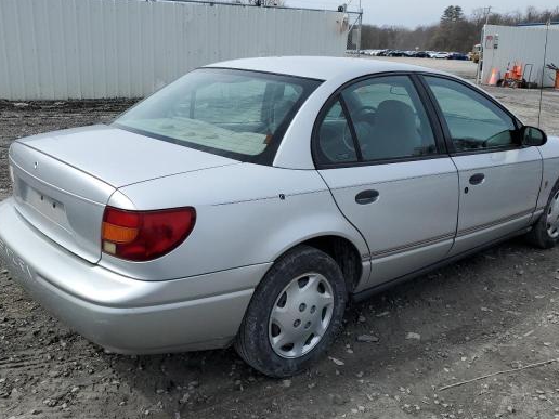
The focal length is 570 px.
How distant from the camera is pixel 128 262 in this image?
7.91ft

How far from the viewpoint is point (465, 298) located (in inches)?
159

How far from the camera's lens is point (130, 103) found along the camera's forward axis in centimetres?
1337

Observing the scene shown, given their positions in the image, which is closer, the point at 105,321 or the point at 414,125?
the point at 105,321

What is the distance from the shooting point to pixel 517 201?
4.25m

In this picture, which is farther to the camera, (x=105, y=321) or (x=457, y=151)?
(x=457, y=151)

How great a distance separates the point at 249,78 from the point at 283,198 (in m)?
1.09

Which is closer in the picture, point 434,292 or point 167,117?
point 167,117

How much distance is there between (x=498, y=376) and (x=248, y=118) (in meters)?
1.96

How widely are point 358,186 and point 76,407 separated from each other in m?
1.75

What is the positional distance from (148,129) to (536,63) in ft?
81.1

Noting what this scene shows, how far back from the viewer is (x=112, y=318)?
2.37 metres

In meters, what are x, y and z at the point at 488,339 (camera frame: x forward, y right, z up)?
(3.48, 1.28, -0.80)

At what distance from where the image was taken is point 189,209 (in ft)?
7.96

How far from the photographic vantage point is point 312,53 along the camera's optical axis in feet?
52.9

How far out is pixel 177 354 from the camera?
3173 millimetres

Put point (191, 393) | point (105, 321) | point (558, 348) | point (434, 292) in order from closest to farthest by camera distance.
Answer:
1. point (105, 321)
2. point (191, 393)
3. point (558, 348)
4. point (434, 292)

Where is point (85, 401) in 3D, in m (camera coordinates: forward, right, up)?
(2.79, -0.93, -0.92)

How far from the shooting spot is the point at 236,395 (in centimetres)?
286

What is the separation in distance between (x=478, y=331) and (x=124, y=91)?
12.0m

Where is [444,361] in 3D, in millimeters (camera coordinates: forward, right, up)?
(3220, 938, -860)

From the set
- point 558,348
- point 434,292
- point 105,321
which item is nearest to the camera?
point 105,321

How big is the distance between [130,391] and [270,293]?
34.0 inches
